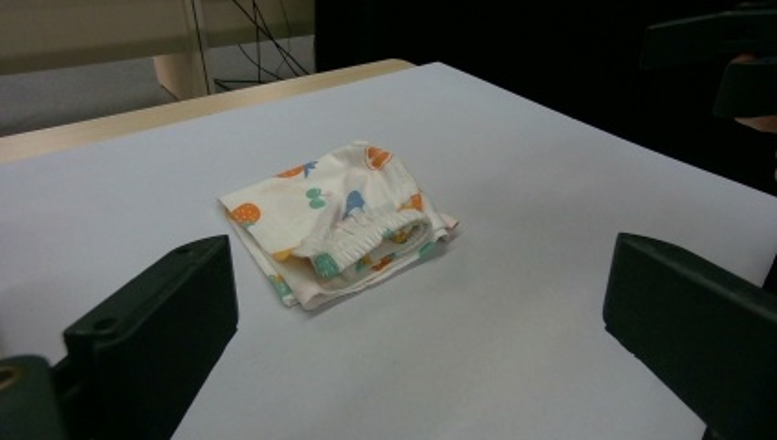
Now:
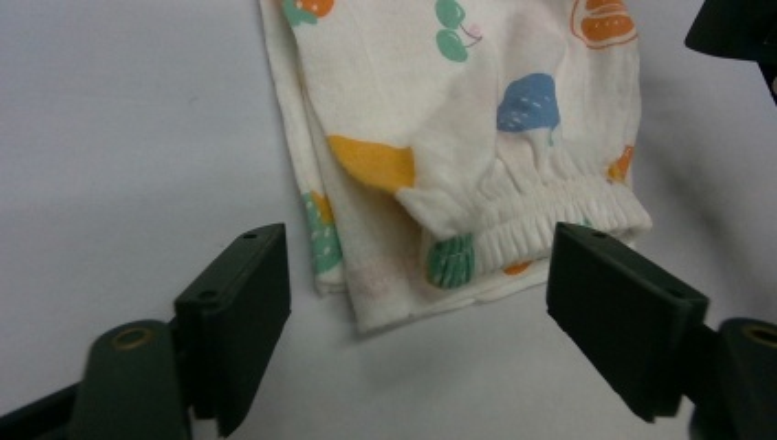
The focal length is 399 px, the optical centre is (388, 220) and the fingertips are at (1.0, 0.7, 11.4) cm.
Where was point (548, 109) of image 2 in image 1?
[357, 201]
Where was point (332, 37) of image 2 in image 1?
[262, 225]
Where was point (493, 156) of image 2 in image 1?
[331, 227]
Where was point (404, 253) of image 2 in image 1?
[311, 275]
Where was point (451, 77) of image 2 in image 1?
[319, 213]
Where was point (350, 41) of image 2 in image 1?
[270, 222]
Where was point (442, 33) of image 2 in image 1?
[311, 201]
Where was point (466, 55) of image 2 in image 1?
[324, 203]
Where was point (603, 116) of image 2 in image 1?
[396, 190]
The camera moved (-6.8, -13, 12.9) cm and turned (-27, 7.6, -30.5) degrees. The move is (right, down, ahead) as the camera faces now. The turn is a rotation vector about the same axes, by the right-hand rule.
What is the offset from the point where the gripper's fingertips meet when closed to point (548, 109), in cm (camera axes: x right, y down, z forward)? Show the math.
Same point in image 1: (357, 201)
Lens distortion: small
Without the rotation = (357, 201) rotated by (27, -7.6, 30.5) degrees = (368, -33)
Shift in x = 368 - 548 = -180 px
Pixels from centre = 368 - 388 = -20 px
Depth = (focal length × move right - pixels from centre × move ahead) / shift = (399 × (-6.8) - (-20) × 12.9) / (-180) = (-2713.2 - (-258)) / (-180) = -2455.2 / (-180) = 13.6 cm
Right of the camera = (x - centre x) × depth / focal length = (548 - 388) × 13.6 / 399 = 5.5 cm
Down from the camera = (y - centre y) × depth / focal length = (109 - 220) × 13.6 / 399 = -3.8 cm
From the fingertips = (right, down, depth) - fingertips = (5.5, -3.8, 13.6) - (1.0, 0.7, 11.4) = (4.5, -4.5, 2.2) cm
Between the fingers? no
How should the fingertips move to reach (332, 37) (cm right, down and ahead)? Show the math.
Same point in image 1: (262, 225)
Lens distortion: small
Without the rotation = (262, 225) rotated by (27, -7.6, 30.5) degrees = (252, -74)
Shift in y = -74 - 37 = -111 px
Pixels from centre = -74 - 220 = -294 px
Depth = (focal length × move down - pixels from centre × move ahead) / shift = (399 × (-13) - (-294) × 12.9) / (-111) = (-5187 - (-3792.6)) / (-111) = -1394.4 / (-111) = 12.6 cm
Right of the camera = (x - centre x) × depth / focal length = (332 - 388) × 12.6 / 399 = -1.8 cm
Down from the camera = (y - centre y) × depth / focal length = (37 - 220) × 12.6 / 399 = -5.8 cm
From the fingertips = (right, down, depth) - fingertips = (-1.8, -5.8, 12.6) - (1.0, 0.7, 11.4) = (-2.8, -6.5, 1.2) cm
Between the fingers? no
